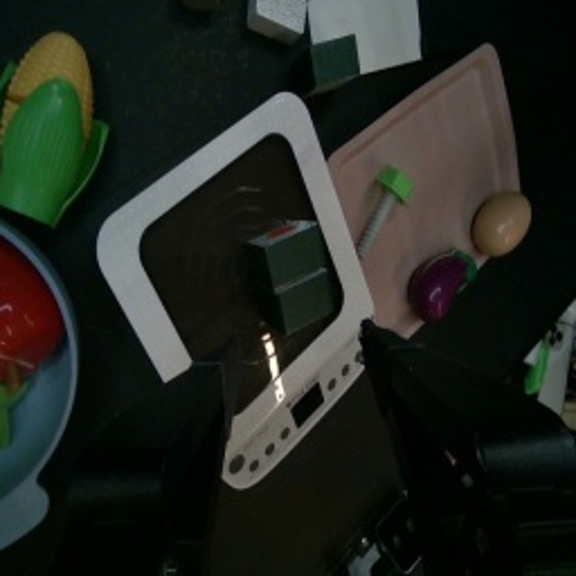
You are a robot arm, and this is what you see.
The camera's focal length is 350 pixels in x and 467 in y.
### Is it the case that the egg @ (x=502, y=219) lies farther from the camera than the white scale @ (x=214, y=248)? Answer yes or no.
Yes.

### Tell me how far it is between the egg @ (x=502, y=219) and the point at (x=556, y=327).
18.6 cm.

### how much farther is the eggplant @ (x=442, y=284) compared to the small dark cube @ (x=293, y=271)
8.9 cm.

### Give the 3D distance separating the eggplant @ (x=442, y=284) and the white scale @ (x=214, y=248).
19.7 cm.

